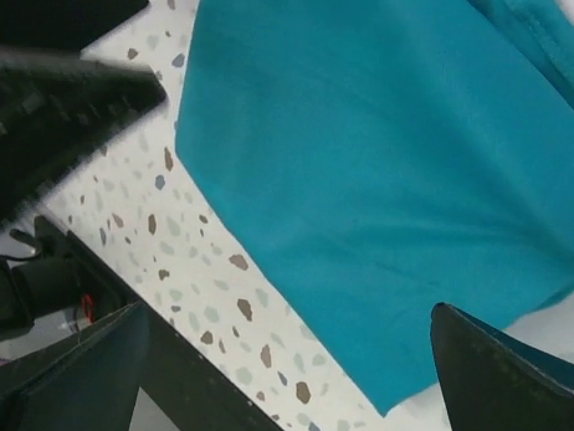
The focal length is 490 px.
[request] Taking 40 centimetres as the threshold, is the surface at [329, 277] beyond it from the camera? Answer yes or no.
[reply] No.
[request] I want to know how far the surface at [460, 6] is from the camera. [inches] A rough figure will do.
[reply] About 8 inches.
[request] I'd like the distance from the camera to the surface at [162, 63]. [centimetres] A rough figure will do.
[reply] About 38 centimetres.
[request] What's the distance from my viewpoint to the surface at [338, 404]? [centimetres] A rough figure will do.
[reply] About 33 centimetres.
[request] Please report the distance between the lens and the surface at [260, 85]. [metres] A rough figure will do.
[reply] About 0.27 metres.
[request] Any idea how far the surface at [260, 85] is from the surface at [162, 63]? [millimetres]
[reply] About 144 millimetres.
